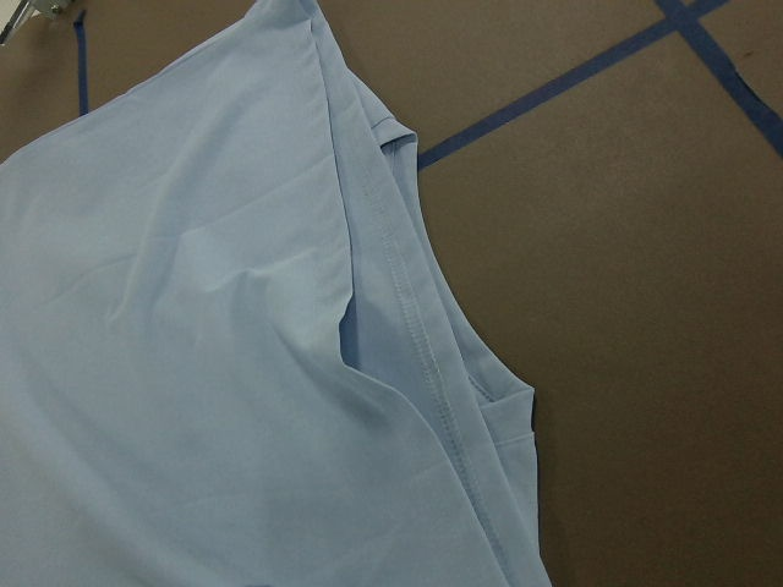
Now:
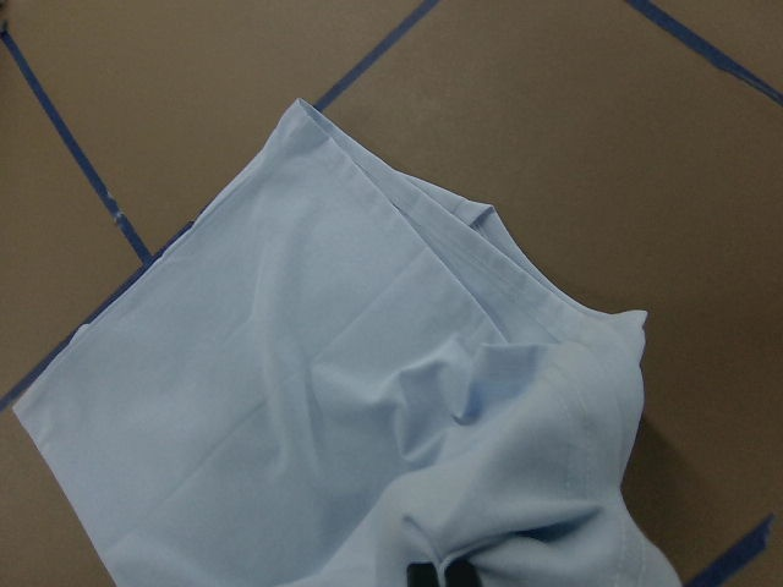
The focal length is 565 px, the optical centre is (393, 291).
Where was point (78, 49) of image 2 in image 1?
[132, 55]
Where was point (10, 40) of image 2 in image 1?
[82, 28]
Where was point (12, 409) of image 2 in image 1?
out of view
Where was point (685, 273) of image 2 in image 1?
out of view
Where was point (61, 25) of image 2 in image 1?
[129, 23]
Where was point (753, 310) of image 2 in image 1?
out of view
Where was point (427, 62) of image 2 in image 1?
[479, 193]
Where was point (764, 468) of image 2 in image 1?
out of view
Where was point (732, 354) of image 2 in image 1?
out of view
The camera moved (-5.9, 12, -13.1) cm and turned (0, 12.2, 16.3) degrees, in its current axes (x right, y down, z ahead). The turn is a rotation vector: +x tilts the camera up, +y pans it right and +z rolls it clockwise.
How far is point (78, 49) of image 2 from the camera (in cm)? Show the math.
Match in image 1: (132, 55)
Lens distortion: small
Corrected for the turn = (132, 55) rotated by (0, -12.2, -16.3) degrees = (-100, 133)
Shift in x = -100 − 78 = -178 px
Pixels from centre = -100 − 393 = -493 px
Depth = (focal length × move right − pixels from centre × move ahead) ÷ shift = (565 × (-5.9) − (-493) × (-13.1)) ÷ (-178) = (-3333.5 − 6458.3) ÷ (-178) = -9791.8 ÷ (-178) = 55.0 cm
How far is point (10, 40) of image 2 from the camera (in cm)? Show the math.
Match in image 1: (82, 28)
Lens distortion: small
Corrected for the turn = (82, 28) rotated by (0, -12.2, -16.3) degrees = (-176, 116)
Shift in x = -176 − 10 = -186 px
Pixels from centre = -176 − 393 = -569 px
Depth = (focal length × move right − pixels from centre × move ahead) ÷ shift = (565 × (-5.9) − (-569) × (-13.1)) ÷ (-186) = (-3333.5 − 7453.9) ÷ (-186) = -10787.4 ÷ (-186) = 58.0 cm
